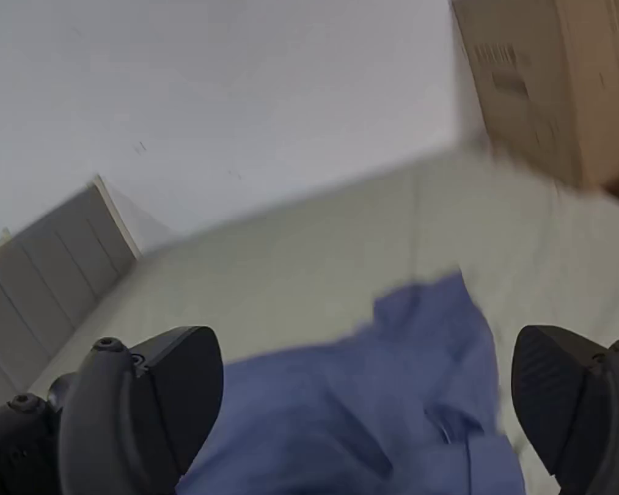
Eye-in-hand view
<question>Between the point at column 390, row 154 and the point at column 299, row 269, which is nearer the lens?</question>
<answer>point at column 299, row 269</answer>
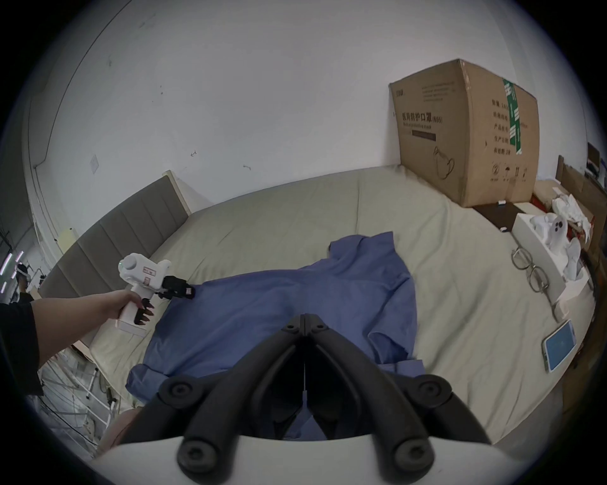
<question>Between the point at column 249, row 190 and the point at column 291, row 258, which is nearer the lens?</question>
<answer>point at column 291, row 258</answer>
